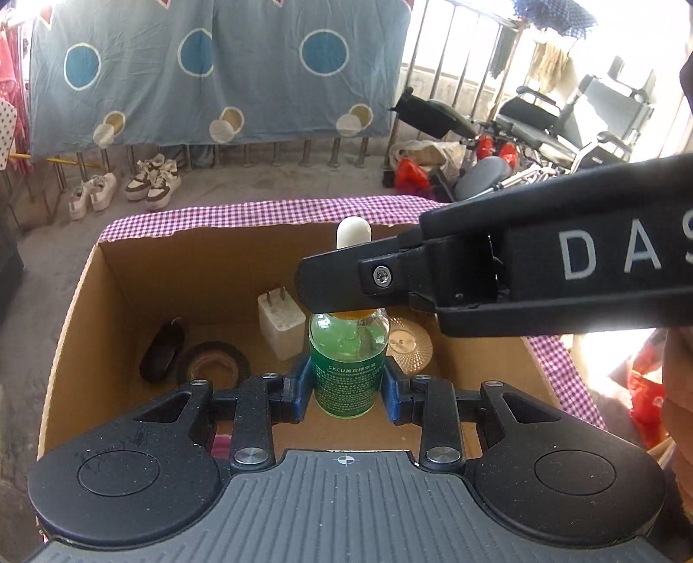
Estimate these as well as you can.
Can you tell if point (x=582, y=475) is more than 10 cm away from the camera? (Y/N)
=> N.
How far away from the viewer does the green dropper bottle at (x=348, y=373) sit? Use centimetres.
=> Around 11.1 cm.
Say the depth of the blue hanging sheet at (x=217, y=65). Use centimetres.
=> Around 97.1 cm.
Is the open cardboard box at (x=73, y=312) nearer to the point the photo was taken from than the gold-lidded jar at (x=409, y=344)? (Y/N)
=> Y.
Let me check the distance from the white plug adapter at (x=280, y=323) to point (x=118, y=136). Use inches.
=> Around 53.6 in.
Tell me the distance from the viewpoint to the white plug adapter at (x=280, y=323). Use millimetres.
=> Around 246 mm.
